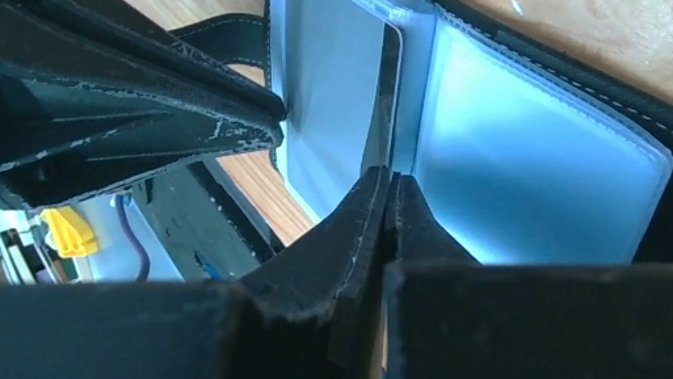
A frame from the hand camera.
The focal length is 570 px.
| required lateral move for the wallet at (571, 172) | right |
